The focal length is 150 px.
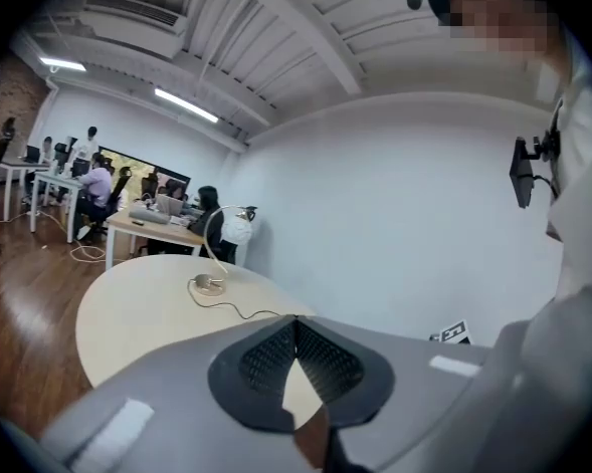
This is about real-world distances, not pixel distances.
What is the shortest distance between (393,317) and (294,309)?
23.73 inches

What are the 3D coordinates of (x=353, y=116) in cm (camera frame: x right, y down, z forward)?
(61.5, -128.8, 134.5)

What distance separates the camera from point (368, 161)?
1.140 metres

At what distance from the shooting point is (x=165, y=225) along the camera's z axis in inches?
42.71

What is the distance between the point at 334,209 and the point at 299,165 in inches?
32.49

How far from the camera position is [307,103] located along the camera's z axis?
1.789 metres

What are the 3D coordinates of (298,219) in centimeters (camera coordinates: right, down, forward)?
(2.1, -17.2, 151.1)

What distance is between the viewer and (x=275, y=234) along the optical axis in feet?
5.501

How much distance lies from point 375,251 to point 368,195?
437 mm

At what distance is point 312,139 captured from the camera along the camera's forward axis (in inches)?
66.42

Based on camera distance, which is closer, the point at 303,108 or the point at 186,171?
the point at 303,108

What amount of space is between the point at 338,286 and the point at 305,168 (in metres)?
1.296

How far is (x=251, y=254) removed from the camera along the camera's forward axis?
6.243 ft

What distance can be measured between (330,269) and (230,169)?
11.013 feet

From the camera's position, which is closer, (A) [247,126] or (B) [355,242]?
(B) [355,242]

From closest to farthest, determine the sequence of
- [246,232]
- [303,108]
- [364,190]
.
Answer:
[246,232] → [364,190] → [303,108]

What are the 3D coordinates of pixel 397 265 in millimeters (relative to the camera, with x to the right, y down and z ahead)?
(631, 177, 835)

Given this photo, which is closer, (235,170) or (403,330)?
(403,330)

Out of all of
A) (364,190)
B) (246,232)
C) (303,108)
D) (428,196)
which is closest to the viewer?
(246,232)

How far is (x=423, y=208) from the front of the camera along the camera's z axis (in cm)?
79.7

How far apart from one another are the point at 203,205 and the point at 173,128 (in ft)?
9.718

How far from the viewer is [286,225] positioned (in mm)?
1595

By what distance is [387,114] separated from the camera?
1081 millimetres
